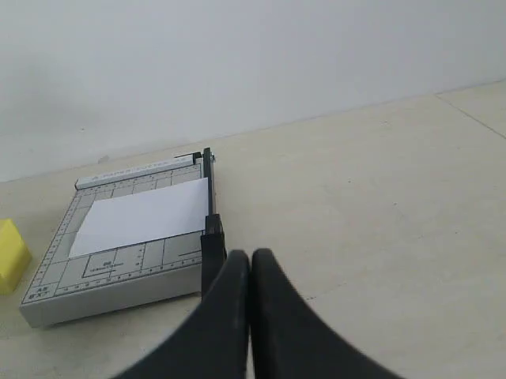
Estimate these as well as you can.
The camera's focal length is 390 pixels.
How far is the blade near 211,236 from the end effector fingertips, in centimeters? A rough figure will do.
23 cm.
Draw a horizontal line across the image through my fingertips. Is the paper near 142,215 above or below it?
Above.
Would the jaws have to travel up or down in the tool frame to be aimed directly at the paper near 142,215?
Down.
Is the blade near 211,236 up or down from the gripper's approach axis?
Down.
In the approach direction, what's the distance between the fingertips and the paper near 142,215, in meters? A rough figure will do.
0.30 m.
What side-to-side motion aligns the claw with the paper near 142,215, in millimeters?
Left: 122 mm.
